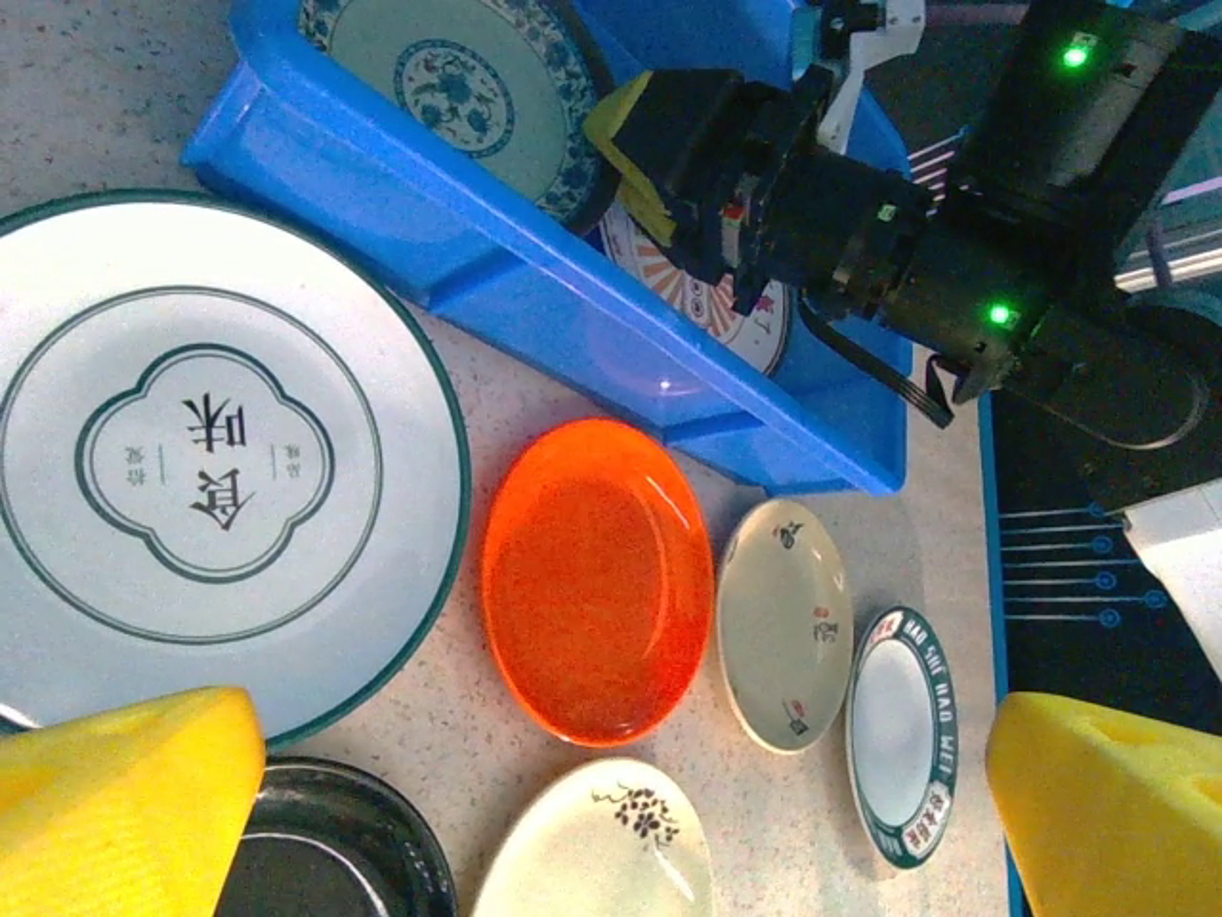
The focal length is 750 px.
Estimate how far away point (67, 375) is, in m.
0.218
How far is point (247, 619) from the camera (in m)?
0.245
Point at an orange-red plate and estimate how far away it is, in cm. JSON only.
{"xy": [596, 577], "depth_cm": 36.2}
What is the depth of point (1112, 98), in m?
0.237
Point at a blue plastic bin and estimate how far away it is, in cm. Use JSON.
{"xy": [298, 138], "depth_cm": 21.6}
